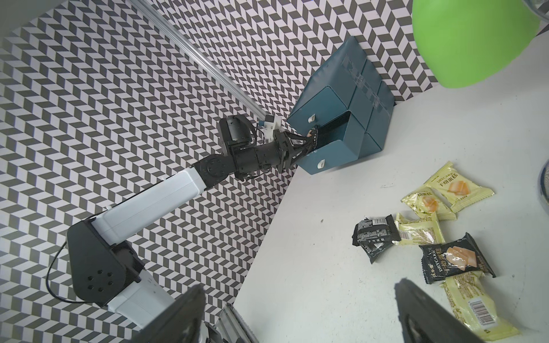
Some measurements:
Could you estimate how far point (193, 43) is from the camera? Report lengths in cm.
Around 77.1 cm.
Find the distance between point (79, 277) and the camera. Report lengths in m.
0.284 m from the camera.
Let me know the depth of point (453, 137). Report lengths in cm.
Estimated at 37.4 cm.
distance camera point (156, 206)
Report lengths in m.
About 0.350 m from the camera.
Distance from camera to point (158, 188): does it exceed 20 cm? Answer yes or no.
yes
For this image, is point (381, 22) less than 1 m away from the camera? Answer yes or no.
yes
